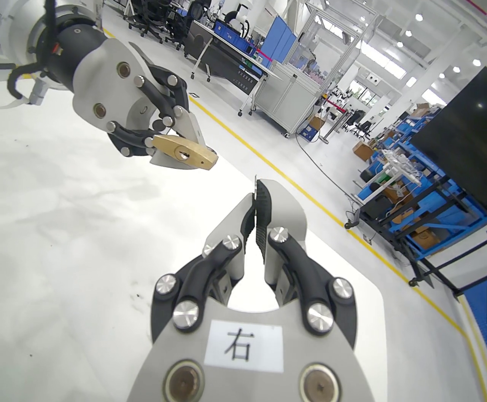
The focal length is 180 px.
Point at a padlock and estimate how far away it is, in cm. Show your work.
Pixel: (187, 152)
Edges: (152, 138), (215, 162)
Span in the image = √((215 - 152)² + (162 - 138)²) = 67 px
Real span ≈ 5.4 cm
Distance from the camera = focal length · real span / span in the image = 180 · 5.4 / 67 = 14.5 cm
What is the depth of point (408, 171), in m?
2.060
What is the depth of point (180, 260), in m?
0.288
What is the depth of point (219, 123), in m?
2.242
